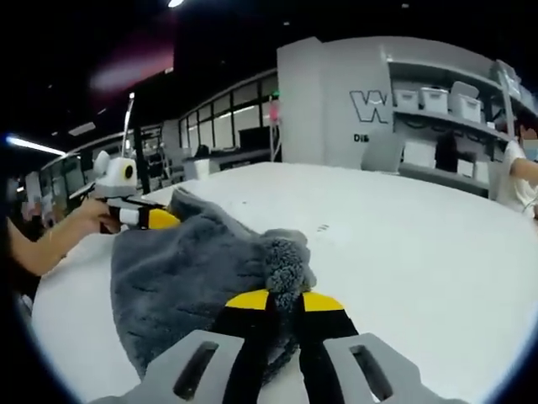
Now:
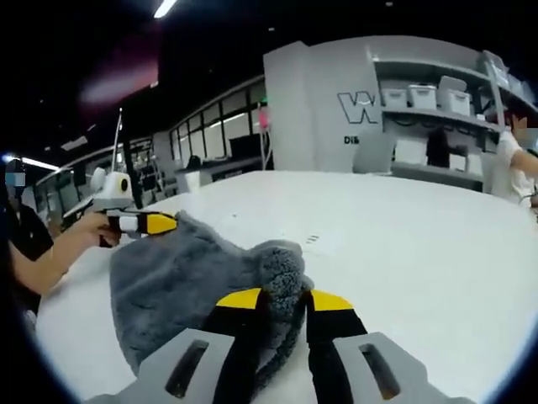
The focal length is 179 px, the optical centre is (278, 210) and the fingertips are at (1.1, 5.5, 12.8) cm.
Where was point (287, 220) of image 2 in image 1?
[297, 209]
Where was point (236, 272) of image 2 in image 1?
[245, 258]
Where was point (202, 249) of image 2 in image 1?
[208, 230]
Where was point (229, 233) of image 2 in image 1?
[237, 218]
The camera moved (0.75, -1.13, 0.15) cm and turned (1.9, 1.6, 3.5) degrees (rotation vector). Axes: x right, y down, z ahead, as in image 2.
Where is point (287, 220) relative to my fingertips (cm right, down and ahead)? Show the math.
In image 1: (297, 209)
Lens distortion: small
Without the rotation = (297, 209) rotated by (-1.9, -1.6, -3.5) degrees = (292, 214)
Shift in y = 214 - 220 = -6 px, too small to triangulate
Depth ≈ 35.9 cm
Right of the camera = (x - centre x) × depth / focal length = (287 - 278) × 35.9 / 179 = 1.8 cm
Down from the camera = (y - centre y) × depth / focal length = (220 - 210) × 35.9 / 179 = 2.0 cm
From the fingertips = (right, down, depth) - fingertips = (1.8, 2.0, 35.9) - (1.1, 5.5, 12.8) = (0.7, -3.5, 23.1) cm
Between the fingers? no
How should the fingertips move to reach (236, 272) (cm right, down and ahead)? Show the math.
In image 1: (245, 258)
Lens distortion: too large to triangulate
Depth ≈ 14.4 cm
Right of the camera ≈ -3.6 cm
Down from the camera ≈ 5.3 cm
From the fingertips = (right, down, depth) - fingertips = (-3.6, 5.3, 14.4) - (1.1, 5.5, 12.8) = (-4.7, -0.2, 1.6) cm
Between the fingers? no
